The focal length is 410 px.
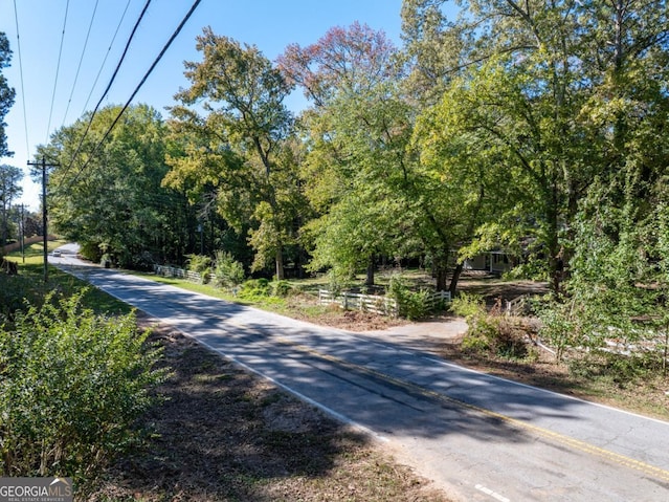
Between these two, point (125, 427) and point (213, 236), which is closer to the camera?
point (125, 427)

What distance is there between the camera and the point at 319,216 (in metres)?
32.8

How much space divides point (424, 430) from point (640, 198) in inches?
465

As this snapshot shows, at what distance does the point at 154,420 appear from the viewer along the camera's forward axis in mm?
7215

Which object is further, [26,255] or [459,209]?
[26,255]

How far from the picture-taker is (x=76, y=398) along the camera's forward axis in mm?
4036

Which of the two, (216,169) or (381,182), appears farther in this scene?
(216,169)

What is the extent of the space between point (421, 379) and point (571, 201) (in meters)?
9.98

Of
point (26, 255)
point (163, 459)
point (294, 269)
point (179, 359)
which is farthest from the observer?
point (26, 255)

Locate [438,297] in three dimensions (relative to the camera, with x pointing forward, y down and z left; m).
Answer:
(18.60, 2.08, -4.68)

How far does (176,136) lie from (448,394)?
88.5 feet

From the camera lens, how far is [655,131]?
13.2 m

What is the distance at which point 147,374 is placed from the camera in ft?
16.1

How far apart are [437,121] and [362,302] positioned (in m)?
7.97

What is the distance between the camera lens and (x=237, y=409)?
7811 millimetres

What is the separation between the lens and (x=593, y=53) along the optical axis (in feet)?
54.8

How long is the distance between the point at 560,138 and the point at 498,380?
9.38 meters

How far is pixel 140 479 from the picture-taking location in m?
5.25

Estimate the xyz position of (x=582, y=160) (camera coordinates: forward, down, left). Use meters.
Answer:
(14.46, -3.16, -8.71)

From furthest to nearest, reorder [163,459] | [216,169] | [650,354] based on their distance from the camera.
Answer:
[216,169] > [650,354] > [163,459]

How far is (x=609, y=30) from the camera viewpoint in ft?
50.5

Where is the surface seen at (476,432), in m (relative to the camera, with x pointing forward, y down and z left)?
(6.78, 2.98, -2.34)

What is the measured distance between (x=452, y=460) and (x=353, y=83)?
2250 cm
